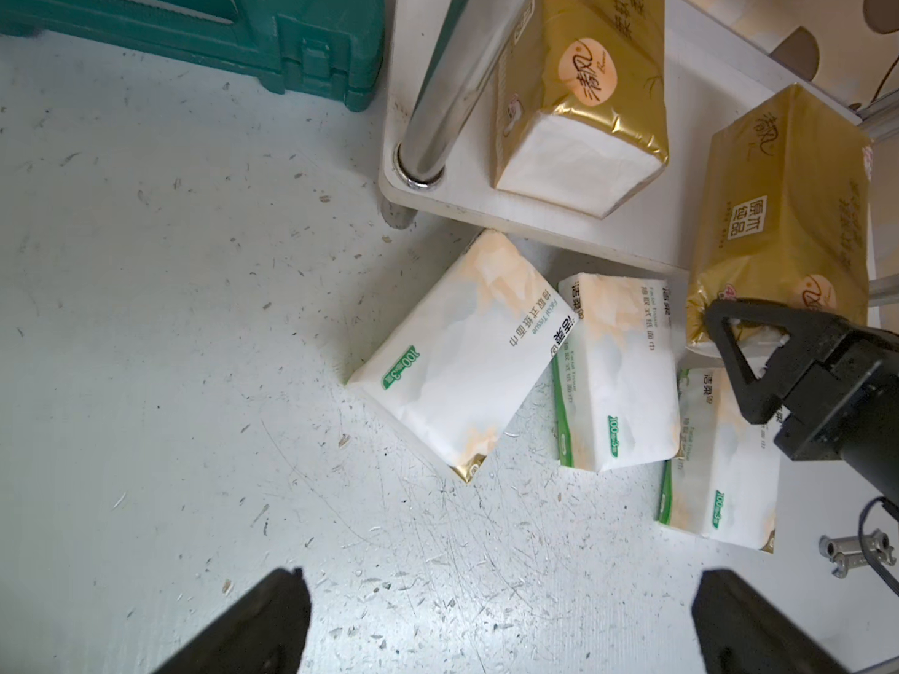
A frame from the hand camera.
Question: How far forward, along the gripper's axis, is the white tissue pack at 450,377 from the tips of the jaws?
Answer: Estimated 14.7 centimeters.

Question: Quick sanity check: is the green tool case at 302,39 closer than 17 centimeters to the end effector tips?
Answer: No.

Question: which way to nudge the arm for the white tissue pack at 450,377, left or right
Answer: Going by the photo, left.

